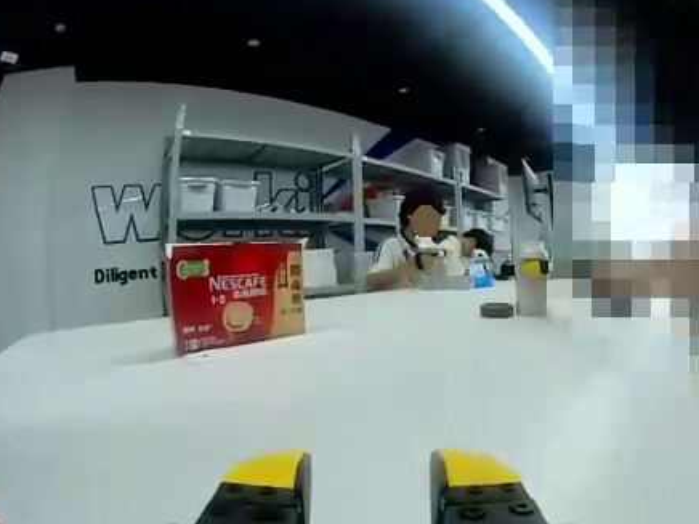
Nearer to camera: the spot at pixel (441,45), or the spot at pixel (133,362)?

spot at pixel (133,362)

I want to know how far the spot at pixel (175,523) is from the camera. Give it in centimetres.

12.3

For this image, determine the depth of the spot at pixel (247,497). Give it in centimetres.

7.2

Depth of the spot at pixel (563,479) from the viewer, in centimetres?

13.7

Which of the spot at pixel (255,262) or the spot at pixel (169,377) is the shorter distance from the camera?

spot at pixel (169,377)

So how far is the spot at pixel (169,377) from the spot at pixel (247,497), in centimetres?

38.3

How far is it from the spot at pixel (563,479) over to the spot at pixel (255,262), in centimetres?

53.6

